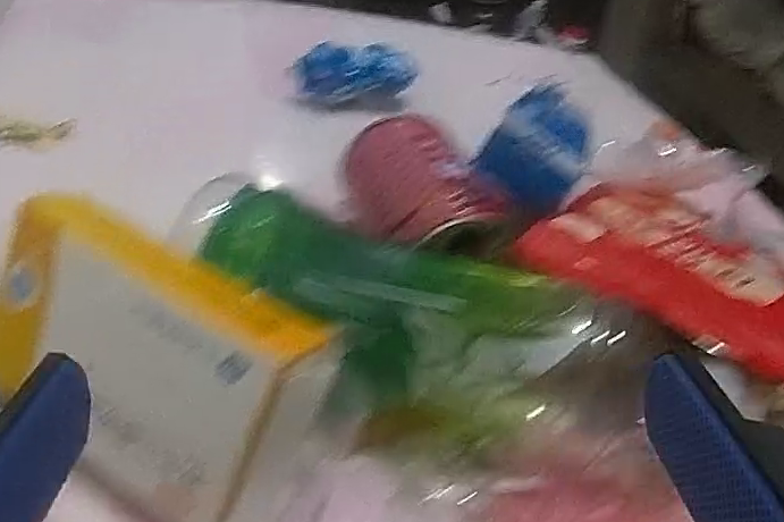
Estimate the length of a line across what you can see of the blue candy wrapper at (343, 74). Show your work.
Actual size ≈ 8.6 cm
Edges: (292, 73), (415, 76)
Size in pixels = √((415 - 292)² + (76 - 73)²) = 123 px
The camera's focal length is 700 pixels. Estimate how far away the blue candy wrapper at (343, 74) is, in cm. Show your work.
Depth = focal length · actual size / size in pixels = 700 · 8.6 / 123 = 48.9 cm
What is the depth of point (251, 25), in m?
0.60
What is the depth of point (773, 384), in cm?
23.7
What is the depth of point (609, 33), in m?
1.30
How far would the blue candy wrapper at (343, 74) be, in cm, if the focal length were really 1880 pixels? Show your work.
Depth = focal length · actual size / size in pixels = 1880 · 8.6 / 123 = 131.4 cm
